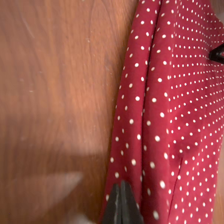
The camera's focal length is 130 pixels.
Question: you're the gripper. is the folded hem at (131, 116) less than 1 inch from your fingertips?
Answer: No.

